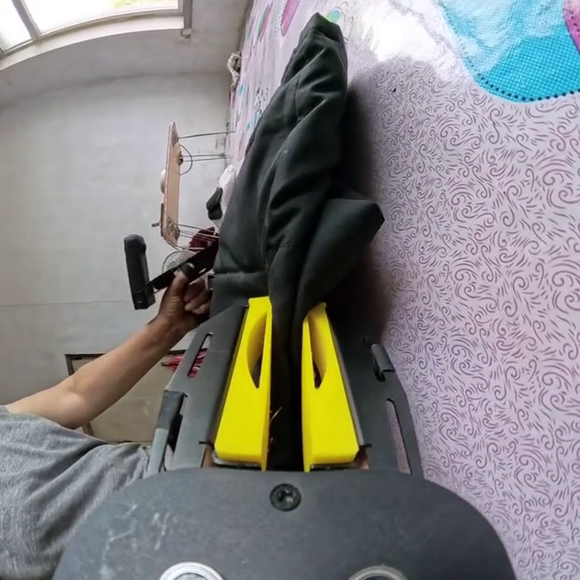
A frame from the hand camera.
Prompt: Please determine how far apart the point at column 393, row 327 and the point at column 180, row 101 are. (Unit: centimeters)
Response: about 435.3 centimeters

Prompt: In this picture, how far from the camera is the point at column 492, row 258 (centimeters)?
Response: about 16.5 centimeters

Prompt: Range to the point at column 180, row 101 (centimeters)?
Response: about 307.2 centimeters

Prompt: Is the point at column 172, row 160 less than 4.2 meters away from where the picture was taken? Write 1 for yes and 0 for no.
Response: 1

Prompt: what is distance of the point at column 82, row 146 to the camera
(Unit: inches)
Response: about 105.0 inches

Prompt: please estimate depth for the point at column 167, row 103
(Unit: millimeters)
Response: about 3017 millimeters

